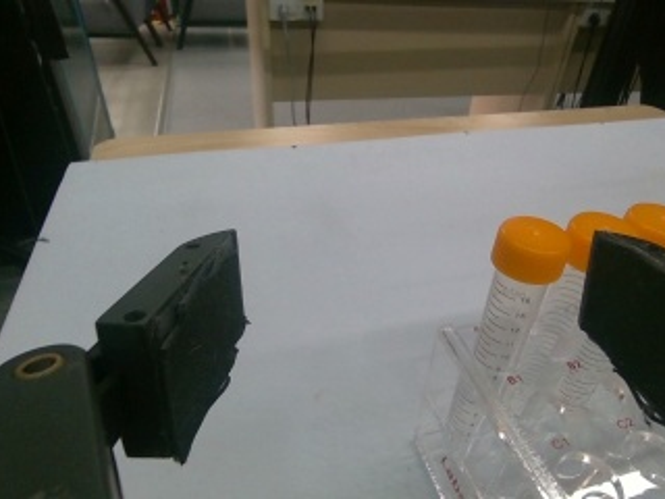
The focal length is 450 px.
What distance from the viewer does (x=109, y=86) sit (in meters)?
2.741

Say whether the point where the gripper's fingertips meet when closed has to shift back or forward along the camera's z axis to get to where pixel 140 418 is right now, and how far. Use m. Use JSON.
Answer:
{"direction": "back", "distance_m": 0.041}

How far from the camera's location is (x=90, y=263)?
0.299m

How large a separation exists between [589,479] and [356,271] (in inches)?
7.61

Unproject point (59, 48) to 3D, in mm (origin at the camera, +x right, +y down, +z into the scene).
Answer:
(-725, -535, 1243)

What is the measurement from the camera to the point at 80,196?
36.5cm

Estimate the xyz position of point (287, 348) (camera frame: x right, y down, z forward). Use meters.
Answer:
(-0.024, 0.053, 0.246)

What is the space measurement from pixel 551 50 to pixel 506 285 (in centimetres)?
187.6

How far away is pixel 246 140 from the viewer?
20.16 inches

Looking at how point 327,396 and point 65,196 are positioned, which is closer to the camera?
point 327,396

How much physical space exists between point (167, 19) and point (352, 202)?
4168 millimetres

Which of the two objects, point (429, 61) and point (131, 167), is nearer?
point (131, 167)

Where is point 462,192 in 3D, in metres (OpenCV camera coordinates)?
(0.116, -0.051, 0.392)

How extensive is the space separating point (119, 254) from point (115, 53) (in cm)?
366.5

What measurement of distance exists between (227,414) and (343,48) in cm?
152.4

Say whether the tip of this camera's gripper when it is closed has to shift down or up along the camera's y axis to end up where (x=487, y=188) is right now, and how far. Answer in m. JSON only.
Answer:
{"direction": "up", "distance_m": 0.062}

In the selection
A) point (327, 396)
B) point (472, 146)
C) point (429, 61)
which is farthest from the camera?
point (429, 61)

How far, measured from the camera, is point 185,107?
251.9cm

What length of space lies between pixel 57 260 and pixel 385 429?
23.4 cm

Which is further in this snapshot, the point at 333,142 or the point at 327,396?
the point at 333,142

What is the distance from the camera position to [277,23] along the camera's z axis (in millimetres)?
1449

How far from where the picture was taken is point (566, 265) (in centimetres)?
12.4

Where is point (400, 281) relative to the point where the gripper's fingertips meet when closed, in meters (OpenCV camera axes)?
(0.026, 0.015, 0.181)

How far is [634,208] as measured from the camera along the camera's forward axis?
0.138 m

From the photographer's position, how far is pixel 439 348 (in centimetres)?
16.8

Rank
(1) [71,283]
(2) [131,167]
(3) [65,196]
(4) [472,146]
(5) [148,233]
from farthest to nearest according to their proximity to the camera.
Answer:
(4) [472,146] → (2) [131,167] → (3) [65,196] → (5) [148,233] → (1) [71,283]

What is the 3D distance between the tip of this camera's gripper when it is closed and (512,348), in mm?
56
